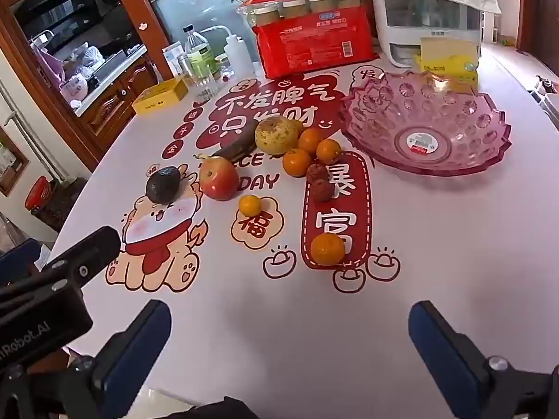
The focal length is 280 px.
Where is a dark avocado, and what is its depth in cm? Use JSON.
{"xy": [162, 184], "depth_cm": 46.3}
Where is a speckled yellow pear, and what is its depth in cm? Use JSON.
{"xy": [276, 135], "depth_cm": 44.1}
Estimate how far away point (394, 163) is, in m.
0.327
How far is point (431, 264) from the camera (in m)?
0.310
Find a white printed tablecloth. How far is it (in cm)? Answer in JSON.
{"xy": [474, 272], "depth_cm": 28.7}
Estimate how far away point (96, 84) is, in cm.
129.8
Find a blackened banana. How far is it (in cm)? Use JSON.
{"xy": [238, 149], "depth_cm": 49.0}
